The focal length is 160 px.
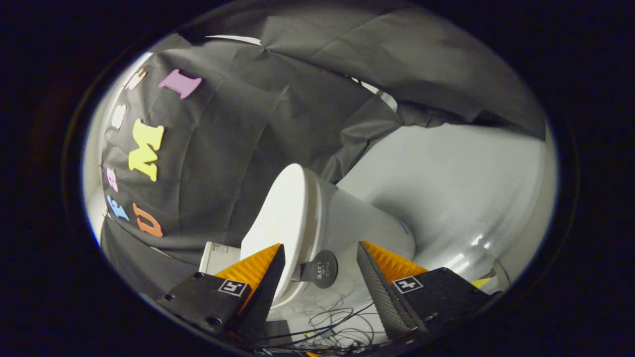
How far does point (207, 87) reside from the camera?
565 millimetres

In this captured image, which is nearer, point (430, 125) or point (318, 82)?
point (430, 125)

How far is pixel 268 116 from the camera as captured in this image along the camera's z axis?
819 mm

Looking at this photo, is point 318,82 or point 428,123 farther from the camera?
point 318,82

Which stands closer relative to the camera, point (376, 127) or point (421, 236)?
point (421, 236)

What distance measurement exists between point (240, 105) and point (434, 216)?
1.072 meters

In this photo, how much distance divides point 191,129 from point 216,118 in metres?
0.180

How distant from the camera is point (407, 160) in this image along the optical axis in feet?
2.027

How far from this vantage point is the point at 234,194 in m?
0.924

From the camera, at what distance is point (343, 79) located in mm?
702

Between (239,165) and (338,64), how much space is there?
0.825m

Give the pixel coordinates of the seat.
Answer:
(311, 223)

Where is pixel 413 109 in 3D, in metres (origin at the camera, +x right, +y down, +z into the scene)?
(0.442, -0.394, 0.600)

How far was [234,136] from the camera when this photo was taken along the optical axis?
78.8cm

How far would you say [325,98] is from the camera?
0.791 m

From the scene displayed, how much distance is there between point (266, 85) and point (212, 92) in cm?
33.1

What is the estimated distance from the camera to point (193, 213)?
827 mm

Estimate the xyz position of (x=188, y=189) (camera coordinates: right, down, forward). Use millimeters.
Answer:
(-862, 67, 759)
